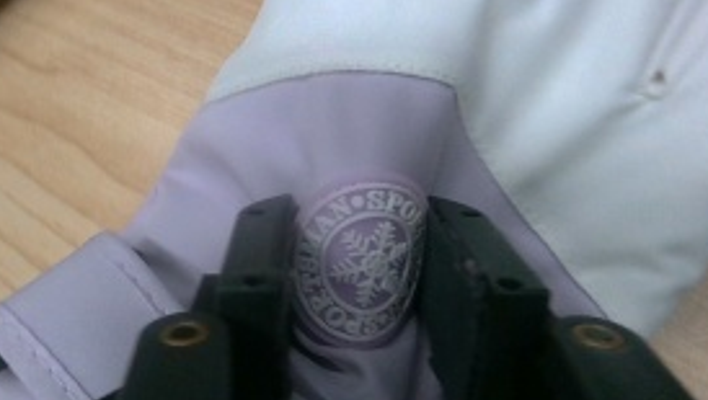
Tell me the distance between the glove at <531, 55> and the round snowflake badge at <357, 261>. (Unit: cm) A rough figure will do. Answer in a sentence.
Taking depth into account, the glove at <531, 55> and the round snowflake badge at <357, 261> are 5 cm apart.

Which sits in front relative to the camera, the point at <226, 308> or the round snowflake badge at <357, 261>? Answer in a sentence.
Looking at the point at <226, 308> and the round snowflake badge at <357, 261>, the camera sits closer to the point at <226, 308>.

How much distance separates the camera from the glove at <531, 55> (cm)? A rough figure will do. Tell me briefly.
The depth of the glove at <531, 55> is 11 cm.

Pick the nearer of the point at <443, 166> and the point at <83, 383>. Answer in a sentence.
Comparing how far the point at <443, 166> and the point at <83, 383> are from the camera, the nearer is the point at <83, 383>.

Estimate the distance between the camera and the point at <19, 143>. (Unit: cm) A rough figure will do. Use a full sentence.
The distance from the camera to the point at <19, 143> comes out to 14 cm.

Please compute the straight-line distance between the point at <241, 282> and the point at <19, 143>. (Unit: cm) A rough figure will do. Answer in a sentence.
The vector from the point at <241, 282> to the point at <19, 143> has a length of 11 cm.

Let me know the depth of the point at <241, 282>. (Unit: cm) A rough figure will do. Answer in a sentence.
Measured from the camera, the point at <241, 282> is 7 cm away.

